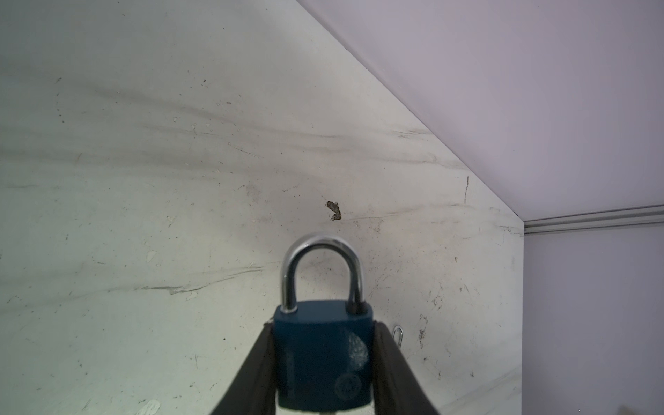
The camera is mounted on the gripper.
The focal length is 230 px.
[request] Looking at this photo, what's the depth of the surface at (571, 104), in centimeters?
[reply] About 41.6 cm
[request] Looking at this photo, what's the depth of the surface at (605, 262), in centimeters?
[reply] About 56.8 cm
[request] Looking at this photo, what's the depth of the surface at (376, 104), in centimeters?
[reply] About 44.6 cm
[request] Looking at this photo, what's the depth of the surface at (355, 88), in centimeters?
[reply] About 42.4 cm
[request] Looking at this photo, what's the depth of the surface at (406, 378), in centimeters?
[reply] About 6.6 cm
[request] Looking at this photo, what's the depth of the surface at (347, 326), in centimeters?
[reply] About 8.5 cm
